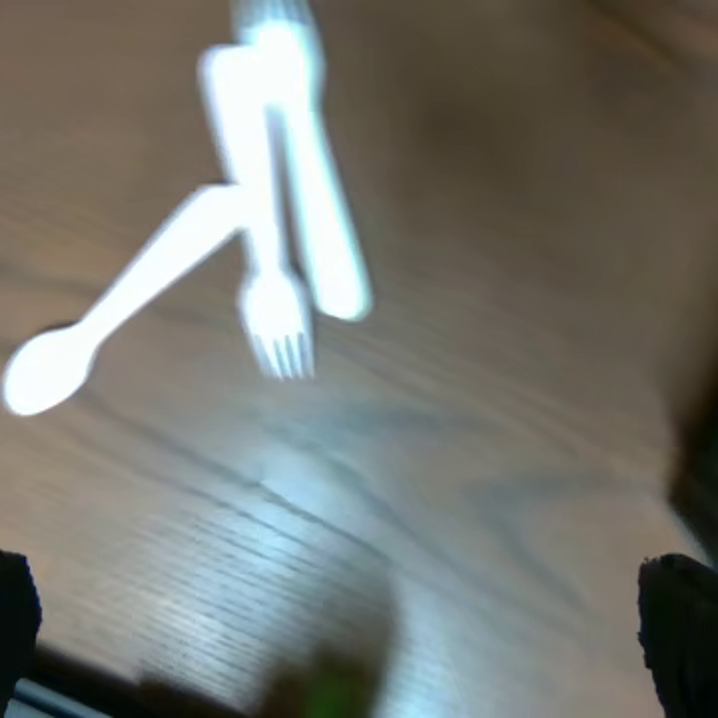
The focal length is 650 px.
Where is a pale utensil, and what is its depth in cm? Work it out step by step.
Position in the image: (50, 365)
Edge pixels: (7, 405), (243, 196)
Size in the image = √((243 − 7)² + (405 − 196)²) = 315 px
True size ≈ 16.6 cm
Distance = focal length × true size ÷ size in the image = 650 × 16.6 ÷ 315 = 34.3 cm
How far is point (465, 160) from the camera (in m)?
0.30
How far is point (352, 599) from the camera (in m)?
0.33
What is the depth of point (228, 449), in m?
0.33
